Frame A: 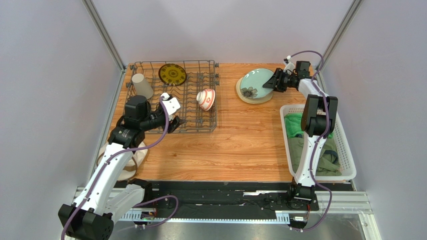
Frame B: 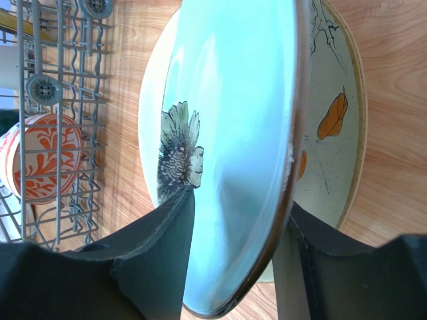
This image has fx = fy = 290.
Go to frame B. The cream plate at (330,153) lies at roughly 0.15 meters from the camera.
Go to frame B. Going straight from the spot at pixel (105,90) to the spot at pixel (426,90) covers 0.35 meters.
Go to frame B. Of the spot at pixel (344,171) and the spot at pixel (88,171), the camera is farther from the spot at pixel (88,171).
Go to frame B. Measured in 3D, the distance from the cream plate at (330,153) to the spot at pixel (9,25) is 0.46 meters.
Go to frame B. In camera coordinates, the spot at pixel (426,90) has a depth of 0.13 meters.
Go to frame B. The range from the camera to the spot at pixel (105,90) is 0.37 meters.
